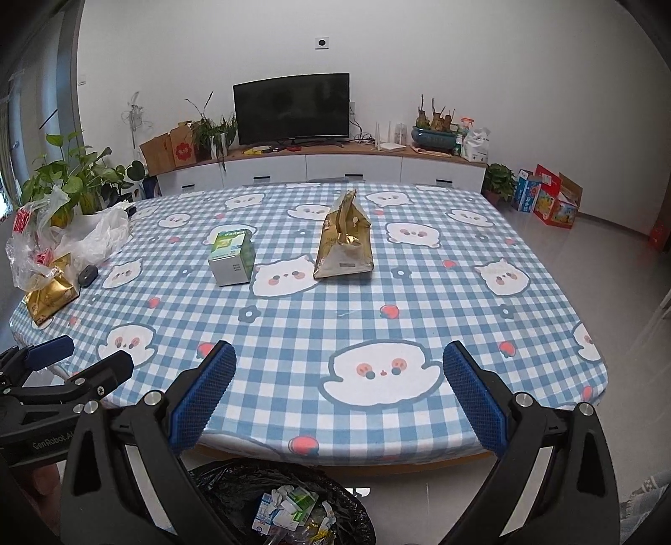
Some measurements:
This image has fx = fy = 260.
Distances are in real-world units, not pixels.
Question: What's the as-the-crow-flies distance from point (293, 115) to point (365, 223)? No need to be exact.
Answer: ~133 cm

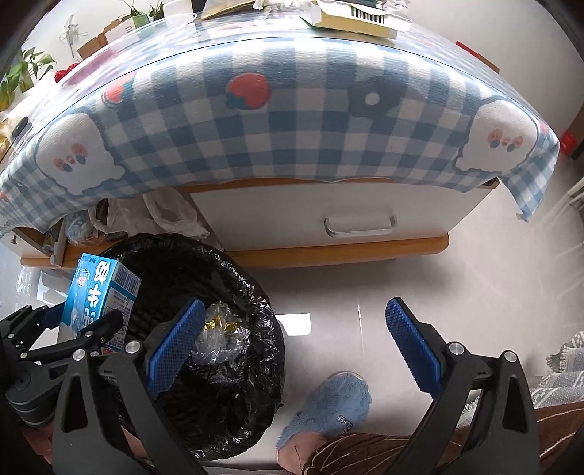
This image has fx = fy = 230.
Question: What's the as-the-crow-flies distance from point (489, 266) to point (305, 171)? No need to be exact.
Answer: ~72 cm

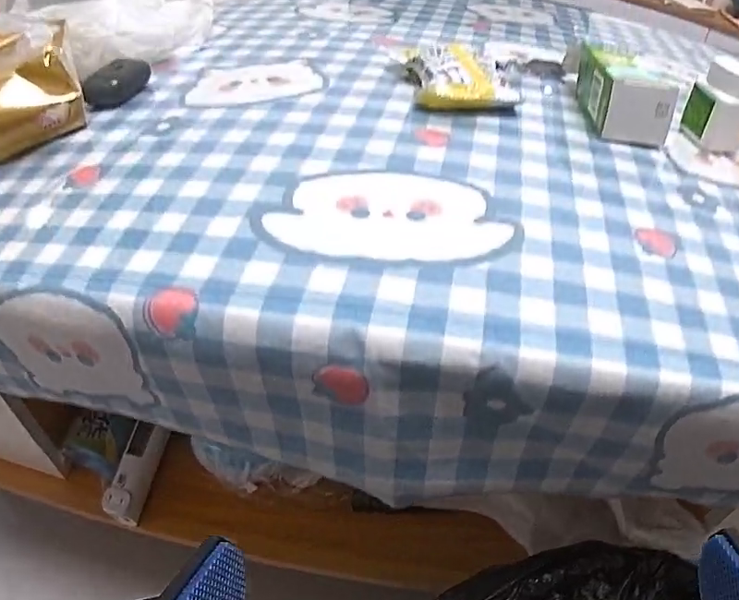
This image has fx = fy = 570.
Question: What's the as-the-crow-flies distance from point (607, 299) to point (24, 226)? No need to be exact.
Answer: ~31 cm

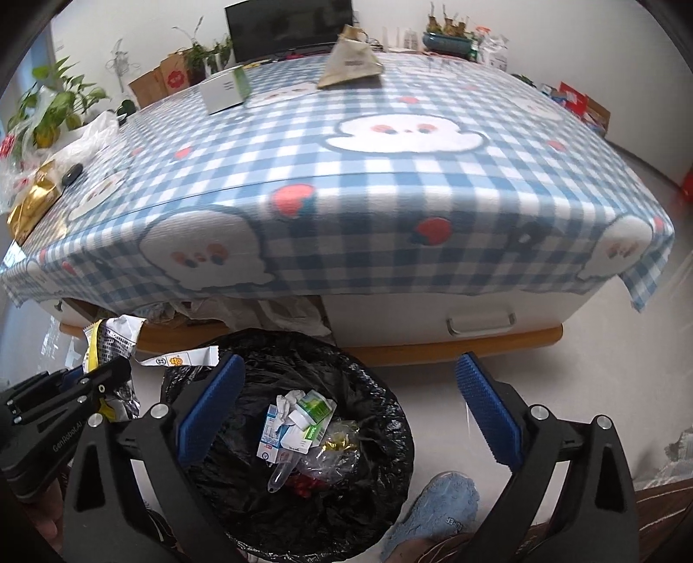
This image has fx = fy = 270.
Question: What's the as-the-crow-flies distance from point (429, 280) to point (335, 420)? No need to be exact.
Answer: ~36 cm

